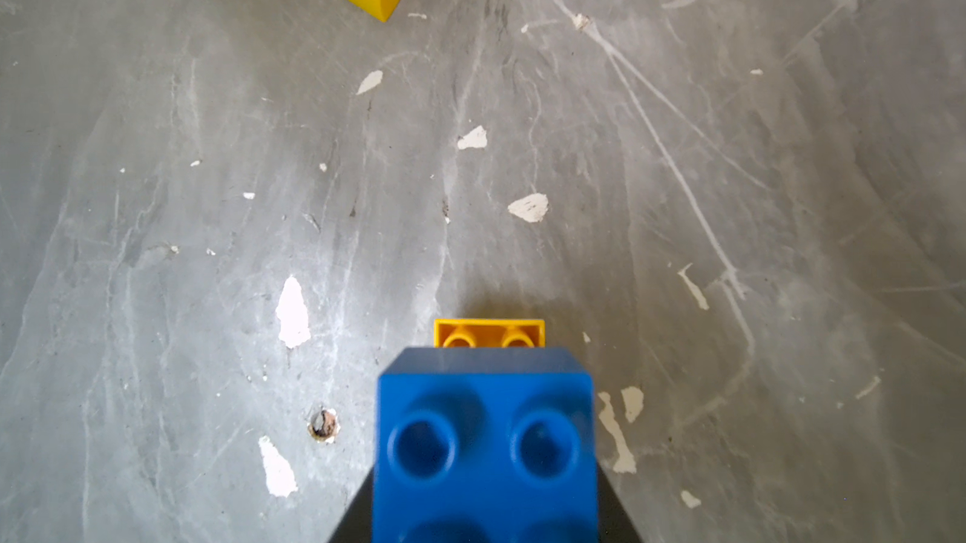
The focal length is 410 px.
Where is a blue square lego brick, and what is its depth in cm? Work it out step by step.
Pixel: (487, 470)
Edges: (376, 463), (596, 463)
Apparent span = 596 - 376 = 220 px
Real span: about 3.3 cm
Distance = focal length * real span / apparent span = 410 * 3.3 / 220 = 6.2 cm
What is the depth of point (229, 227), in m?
0.14
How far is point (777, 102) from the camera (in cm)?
12.7
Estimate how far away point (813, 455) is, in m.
0.12
